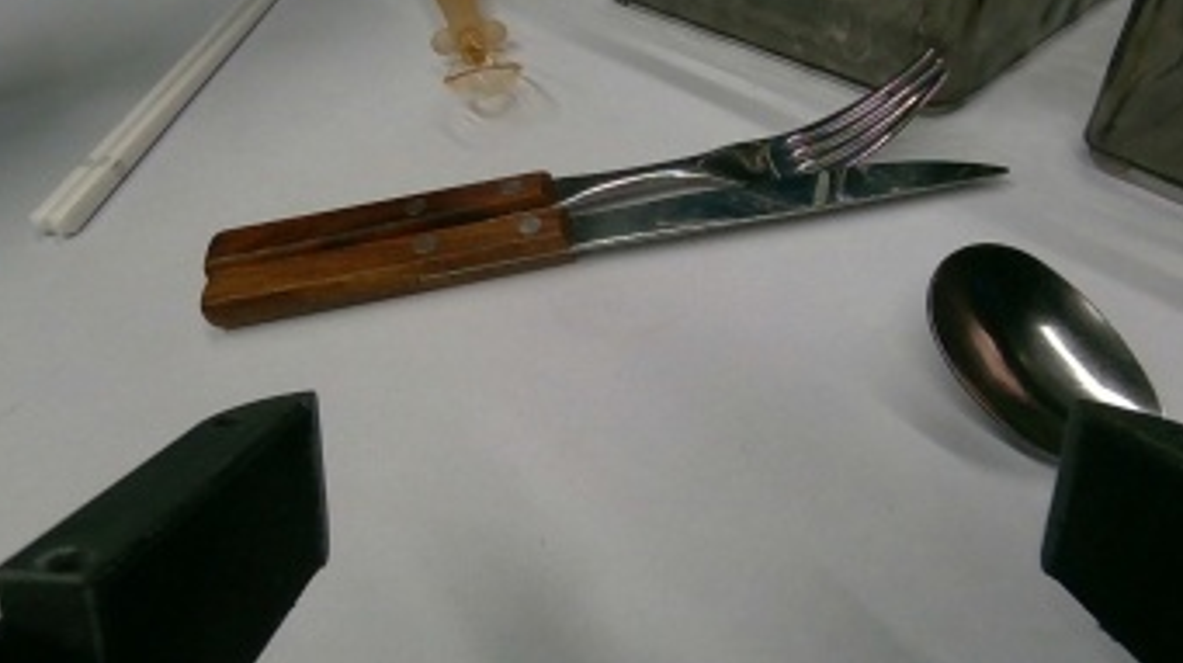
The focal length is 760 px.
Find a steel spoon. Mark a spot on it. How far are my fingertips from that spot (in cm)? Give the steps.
Where the fingertips would meet: pixel (665, 405), depth ≈ 11.2 cm
Steel spoon: pixel (1032, 341), depth ≈ 13.4 cm
Forward = object depth − fingertip depth = 13.4 − 11.2 = 2.2 cm
Right of the fingertips ≈ 6.7 cm
Down from the fingertips ≈ -1.0 cm
Total distance = √(forward² + right² + down²) = √(2.2² + 6.7² + (-1.0)²) = 7.1 cm
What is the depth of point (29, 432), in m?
0.19
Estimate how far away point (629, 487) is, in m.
0.15
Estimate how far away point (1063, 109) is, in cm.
19.9
